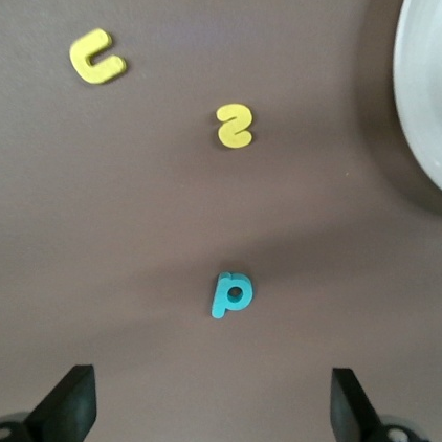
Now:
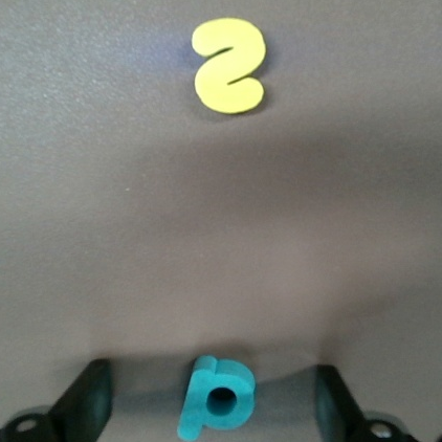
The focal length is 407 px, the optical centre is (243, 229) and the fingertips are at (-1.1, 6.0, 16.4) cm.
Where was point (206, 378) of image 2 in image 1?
[226, 282]
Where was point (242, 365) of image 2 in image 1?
[244, 275]
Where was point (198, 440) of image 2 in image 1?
[224, 317]
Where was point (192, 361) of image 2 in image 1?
[216, 276]
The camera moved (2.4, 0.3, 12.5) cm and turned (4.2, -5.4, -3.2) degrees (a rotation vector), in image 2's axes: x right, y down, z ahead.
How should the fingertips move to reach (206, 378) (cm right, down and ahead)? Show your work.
In image 1: (226, 282)
Lens distortion: small
With the camera's turn undone = (226, 282) rotated by (-4.2, 5.4, 3.2) degrees = (261, 313)
Disparity in y = 313 - 378 = -65 px
Pixels from centre = 313 - 229 = 84 px
Depth = (focal length · move down - pixels from centre · move ahead) / disparity = (407 · 0.3 - 84 · 12.5) / (-65) = (122.1 - 1050) / (-65) = -927.9 / (-65) = 14.3 cm
Right of the camera = (x - centre x) · depth / focal length = (206 - 243) · 14.3 / 407 = -1.3 cm
Down from the camera = (y - centre y) · depth / focal length = (378 - 229) · 14.3 / 407 = 5.2 cm
From the fingertips = (right, down, depth) - fingertips = (-1.3, 5.2, 14.3) - (-1.1, 6.0, 16.4) = (-0.2, -0.8, -2.1) cm
If I closed now, would that point be between the fingertips? yes
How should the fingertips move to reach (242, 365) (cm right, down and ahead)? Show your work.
In image 1: (244, 275)
Lens distortion: small
With the camera's turn undone = (244, 275) rotated by (-4.2, 5.4, 3.2) degrees = (279, 307)
Disparity in y = 307 - 365 = -58 px
Pixels from centre = 307 - 229 = 78 px
Depth = (focal length · move down - pixels from centre · move ahead) / disparity = (407 · 0.3 - 78 · 12.5) / (-58) = (122.1 - 975) / (-58) = -852.9 / (-58) = 14.7 cm
Right of the camera = (x - centre x) · depth / focal length = (242 - 243) · 14.7 / 407 = 0.0 cm
Down from the camera = (y - centre y) · depth / focal length = (365 - 229) · 14.7 / 407 = 4.9 cm
From the fingertips = (right, down, depth) - fingertips = (0.0, 4.9, 14.7) - (-1.1, 6.0, 16.4) = (1.1, -1.1, -1.7) cm
If I closed now, would that point be between the fingertips? maybe
